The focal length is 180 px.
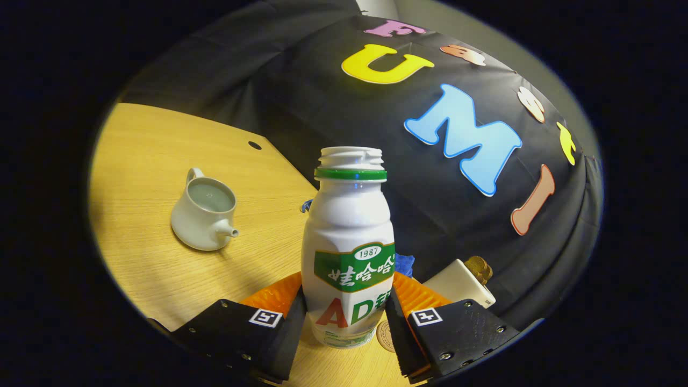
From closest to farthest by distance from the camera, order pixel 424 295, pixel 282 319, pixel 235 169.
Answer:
pixel 282 319 → pixel 424 295 → pixel 235 169

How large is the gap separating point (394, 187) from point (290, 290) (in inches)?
16.52

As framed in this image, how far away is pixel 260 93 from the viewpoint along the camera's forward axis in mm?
502

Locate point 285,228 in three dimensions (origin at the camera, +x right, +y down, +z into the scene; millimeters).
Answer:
(-116, 67, 315)

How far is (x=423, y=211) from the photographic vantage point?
1.450ft

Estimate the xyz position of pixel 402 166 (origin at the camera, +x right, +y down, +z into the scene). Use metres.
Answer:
(0.161, -0.098, 0.448)

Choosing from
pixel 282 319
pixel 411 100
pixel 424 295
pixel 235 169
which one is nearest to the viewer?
pixel 282 319

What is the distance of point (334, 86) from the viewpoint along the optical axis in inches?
19.09

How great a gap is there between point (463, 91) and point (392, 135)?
0.34 m

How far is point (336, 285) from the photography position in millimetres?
74

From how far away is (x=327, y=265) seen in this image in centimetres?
7.5

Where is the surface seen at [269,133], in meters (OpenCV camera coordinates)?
(-0.294, -0.286, 0.575)

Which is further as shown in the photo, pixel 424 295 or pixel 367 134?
pixel 367 134

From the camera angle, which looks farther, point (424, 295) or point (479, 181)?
point (479, 181)

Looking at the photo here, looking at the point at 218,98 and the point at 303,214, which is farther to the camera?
the point at 218,98

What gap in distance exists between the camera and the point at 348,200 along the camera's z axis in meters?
0.08

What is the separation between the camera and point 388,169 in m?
0.46

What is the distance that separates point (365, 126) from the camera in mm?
470

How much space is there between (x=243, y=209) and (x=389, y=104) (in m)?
0.50

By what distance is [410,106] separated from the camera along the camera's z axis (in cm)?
41.7

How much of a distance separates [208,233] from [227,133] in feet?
1.76

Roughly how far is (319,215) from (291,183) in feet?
1.47

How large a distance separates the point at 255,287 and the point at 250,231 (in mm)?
112
